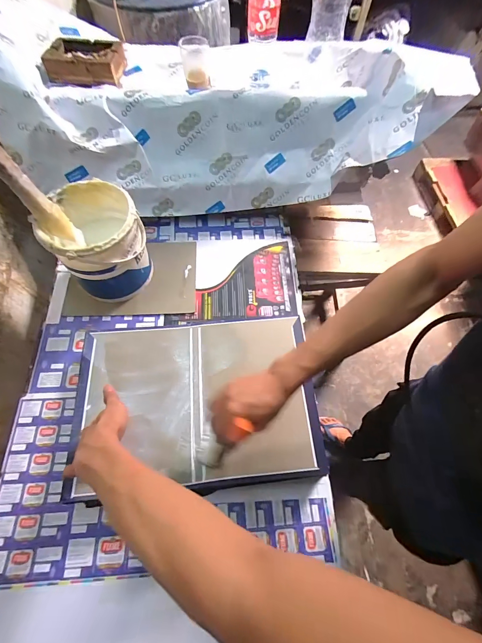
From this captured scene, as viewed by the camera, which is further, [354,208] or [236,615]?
[354,208]

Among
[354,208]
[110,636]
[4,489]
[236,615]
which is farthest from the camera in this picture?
[354,208]

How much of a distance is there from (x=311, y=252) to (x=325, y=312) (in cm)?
70.6

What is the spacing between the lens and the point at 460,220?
1801 mm

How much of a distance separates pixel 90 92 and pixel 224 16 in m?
1.026

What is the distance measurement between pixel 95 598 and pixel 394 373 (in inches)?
55.79

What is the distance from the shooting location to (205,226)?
31.61 inches

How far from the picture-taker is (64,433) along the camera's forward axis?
571 millimetres

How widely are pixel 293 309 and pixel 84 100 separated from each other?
2.143 feet

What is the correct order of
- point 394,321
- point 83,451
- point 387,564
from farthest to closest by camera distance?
point 387,564, point 394,321, point 83,451

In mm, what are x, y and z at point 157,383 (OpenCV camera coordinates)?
(-154, 115, 552)

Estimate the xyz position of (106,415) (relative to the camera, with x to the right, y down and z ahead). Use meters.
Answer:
(-0.182, 0.126, 0.400)

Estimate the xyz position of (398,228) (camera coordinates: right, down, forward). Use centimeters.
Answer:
(100.1, -59.0, 188.7)

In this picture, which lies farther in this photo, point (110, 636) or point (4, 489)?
point (4, 489)

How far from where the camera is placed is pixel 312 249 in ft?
3.159

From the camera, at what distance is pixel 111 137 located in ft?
2.207

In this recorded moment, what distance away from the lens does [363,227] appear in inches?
39.91

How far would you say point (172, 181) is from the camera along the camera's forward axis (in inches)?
28.39

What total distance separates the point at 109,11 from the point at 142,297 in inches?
54.99

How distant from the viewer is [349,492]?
1.062 meters

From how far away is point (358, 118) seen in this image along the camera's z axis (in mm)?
685

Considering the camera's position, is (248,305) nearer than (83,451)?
No

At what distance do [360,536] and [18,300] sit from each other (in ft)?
4.732
